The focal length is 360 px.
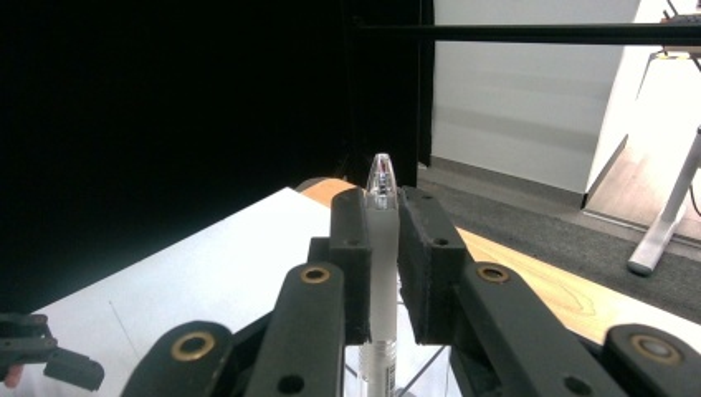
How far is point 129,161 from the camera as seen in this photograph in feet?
2.880

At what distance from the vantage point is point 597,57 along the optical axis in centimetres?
130.1

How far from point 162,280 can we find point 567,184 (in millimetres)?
1643

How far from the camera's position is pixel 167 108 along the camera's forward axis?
90.9 cm

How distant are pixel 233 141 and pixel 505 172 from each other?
1.297 meters

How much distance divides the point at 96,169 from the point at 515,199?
1620 mm

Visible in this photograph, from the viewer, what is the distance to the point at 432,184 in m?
1.890

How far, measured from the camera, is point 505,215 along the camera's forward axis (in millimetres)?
1595

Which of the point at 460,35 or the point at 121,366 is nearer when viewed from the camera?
the point at 121,366

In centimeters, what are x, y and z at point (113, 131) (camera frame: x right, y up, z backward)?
(-55.1, 15.4, -83.1)

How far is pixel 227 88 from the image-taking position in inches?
40.20

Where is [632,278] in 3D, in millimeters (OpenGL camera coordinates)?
(971, -278, -1225)

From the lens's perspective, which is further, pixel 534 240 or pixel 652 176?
pixel 652 176

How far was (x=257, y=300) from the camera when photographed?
1.323ft

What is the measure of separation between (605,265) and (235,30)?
145.5 centimetres

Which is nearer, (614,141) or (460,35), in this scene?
(460,35)

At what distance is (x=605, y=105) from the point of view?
1343 mm
